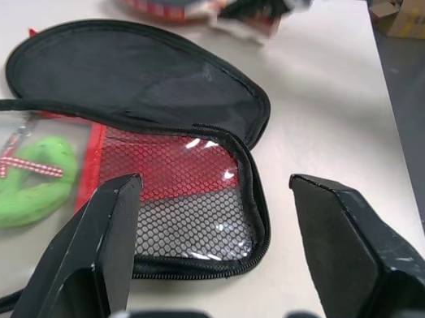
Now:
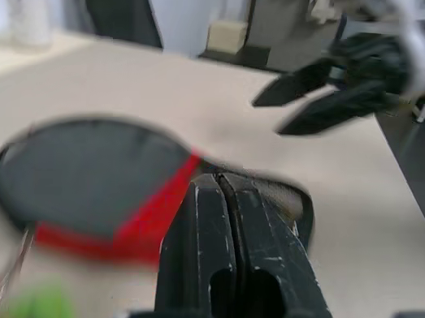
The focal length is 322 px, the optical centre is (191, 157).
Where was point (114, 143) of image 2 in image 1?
[109, 42]
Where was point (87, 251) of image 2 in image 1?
[85, 119]
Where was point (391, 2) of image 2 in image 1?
out of view
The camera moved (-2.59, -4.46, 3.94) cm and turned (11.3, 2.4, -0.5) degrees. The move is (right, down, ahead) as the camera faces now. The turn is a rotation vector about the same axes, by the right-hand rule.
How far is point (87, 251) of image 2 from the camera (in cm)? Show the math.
Same point in image 1: (85, 119)
Lens distortion: small
With the camera's turn undone = (85, 119) rotated by (-11.3, -2.4, 0.5) degrees = (70, 182)
Shift in y = 182 - 251 = -69 px
Pixels from centre = 182 - 157 = 25 px
Depth = (focal length × move down - pixels from centre × move ahead) / shift = (322 × (-4.46) - 25 × 3.94) / (-69) = (-1436.12 - 98.5) / (-69) = -1534.62 / (-69) = 22.2 cm
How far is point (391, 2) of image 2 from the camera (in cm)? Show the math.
Same point in image 1: out of view, so can't triangulate
Estimated depth ≈ 21.7 cm
